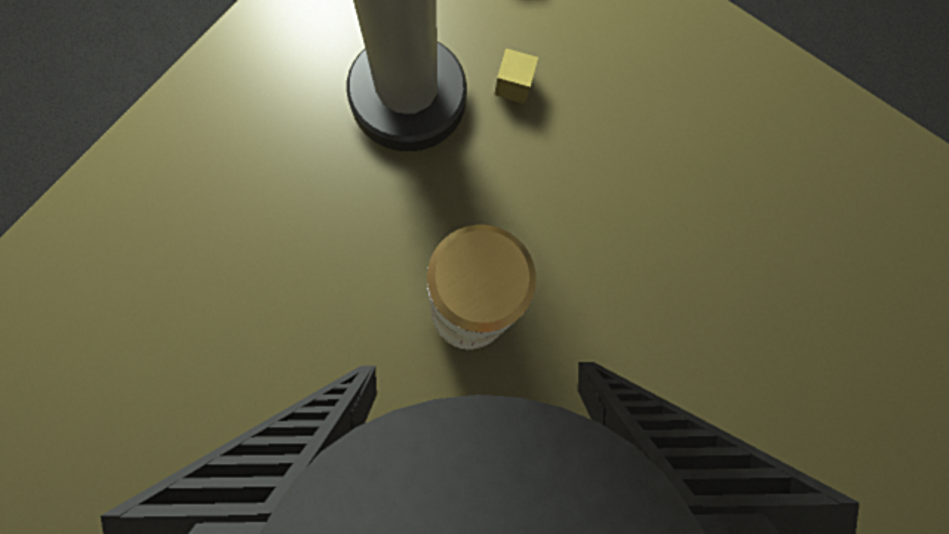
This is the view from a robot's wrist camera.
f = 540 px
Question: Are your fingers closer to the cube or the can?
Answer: The can

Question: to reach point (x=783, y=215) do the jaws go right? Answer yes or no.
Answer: Yes

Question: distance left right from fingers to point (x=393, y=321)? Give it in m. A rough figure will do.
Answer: 0.06 metres to the left

